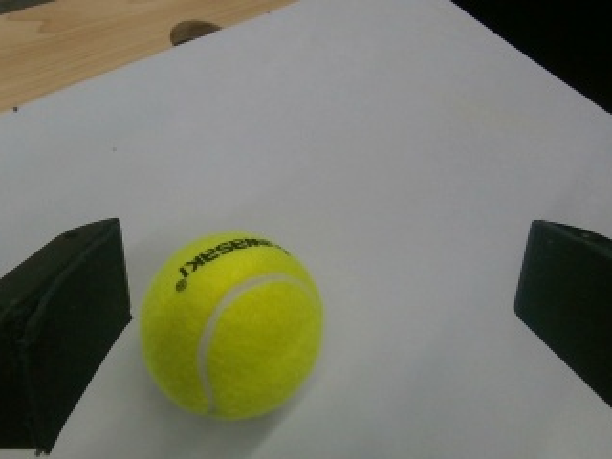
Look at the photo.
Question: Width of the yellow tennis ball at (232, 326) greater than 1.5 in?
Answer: Yes.

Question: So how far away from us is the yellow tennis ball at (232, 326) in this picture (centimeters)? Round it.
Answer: It's 13 cm away.

